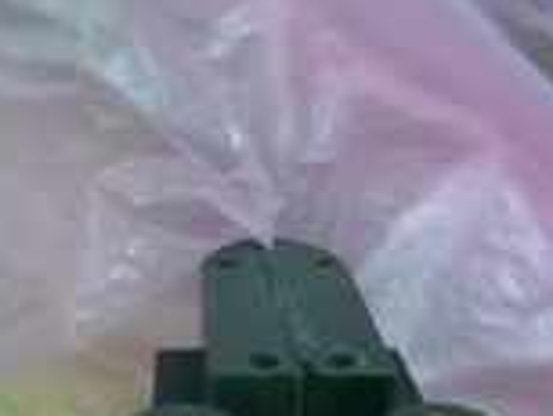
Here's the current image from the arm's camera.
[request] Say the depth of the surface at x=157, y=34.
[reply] 0.145 meters
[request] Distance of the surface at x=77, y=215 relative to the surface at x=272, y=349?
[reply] 0.058 meters
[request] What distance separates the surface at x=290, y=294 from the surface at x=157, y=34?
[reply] 0.069 meters
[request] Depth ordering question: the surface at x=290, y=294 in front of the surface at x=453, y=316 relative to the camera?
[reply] yes
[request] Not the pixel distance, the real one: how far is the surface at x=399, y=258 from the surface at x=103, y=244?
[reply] 0.054 meters
